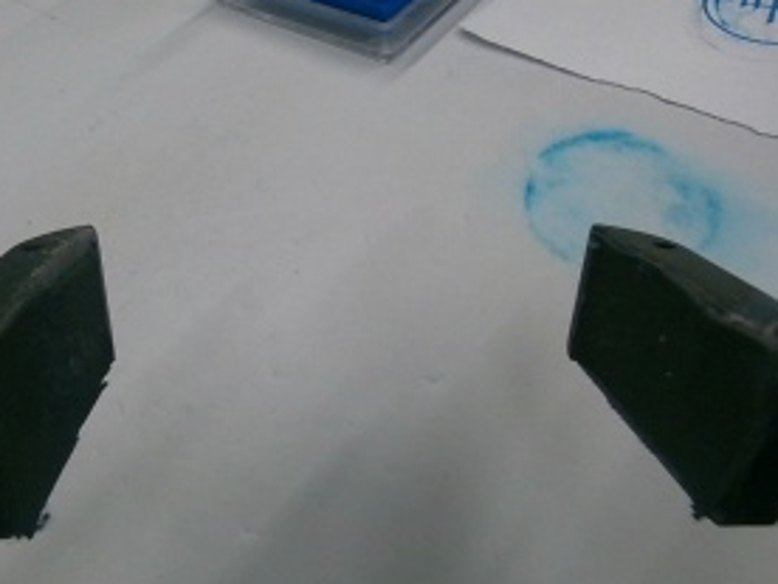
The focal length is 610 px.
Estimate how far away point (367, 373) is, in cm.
14.0
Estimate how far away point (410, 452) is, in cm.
12.7
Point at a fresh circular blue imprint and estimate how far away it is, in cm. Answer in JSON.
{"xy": [607, 179], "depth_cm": 15.8}
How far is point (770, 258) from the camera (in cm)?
13.7
